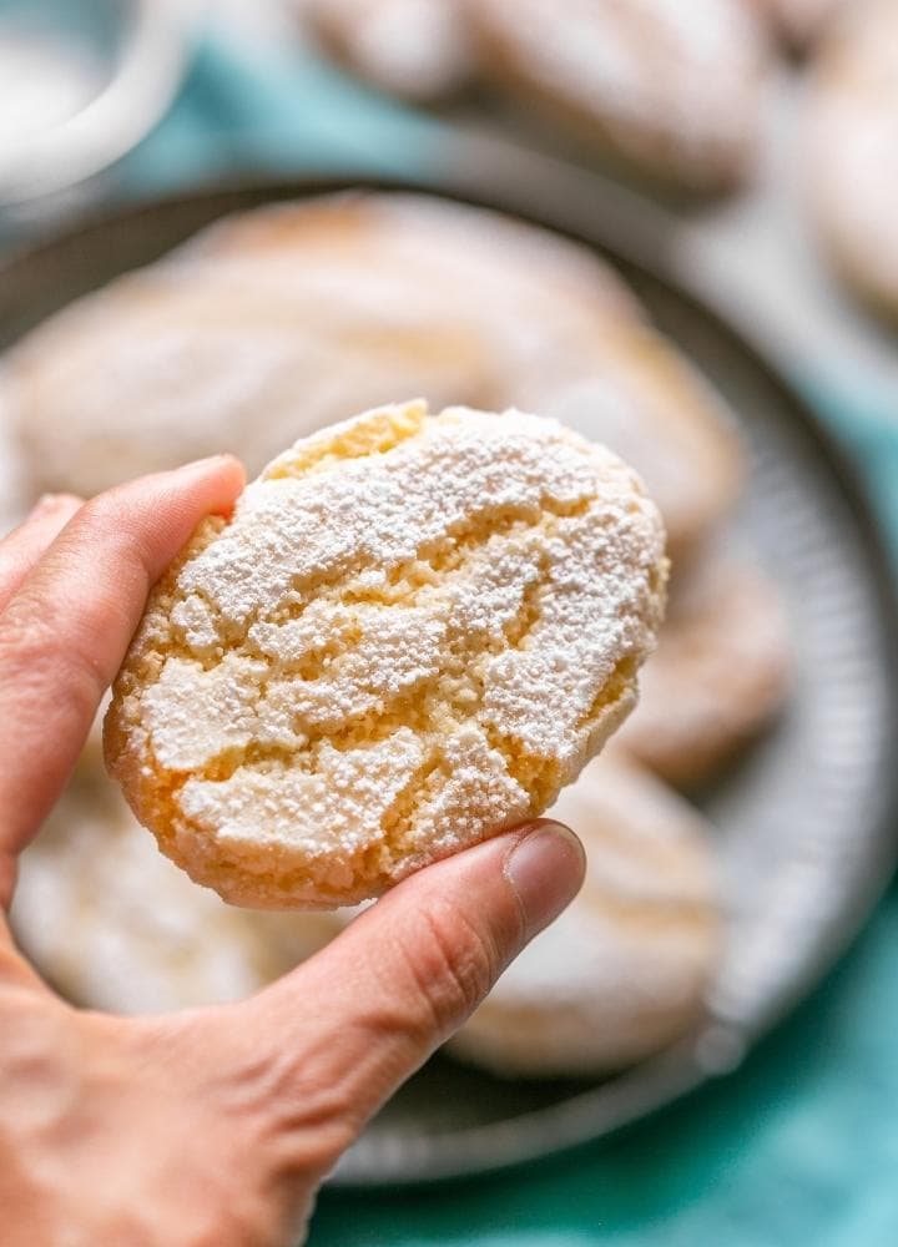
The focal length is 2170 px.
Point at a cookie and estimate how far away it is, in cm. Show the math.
Position in the image: (387, 654)
Opposite edges: (147, 826), (630, 474)
Size in pixels = √((630 - 147)² + (826 - 474)²) = 598 px
Actual size ≈ 7.3 cm
Distance = focal length × actual size / size in pixels = 2170 × 7.3 / 598 = 26.5 cm
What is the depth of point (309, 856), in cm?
26.0
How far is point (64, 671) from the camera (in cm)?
25.2
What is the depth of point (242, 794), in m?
0.261
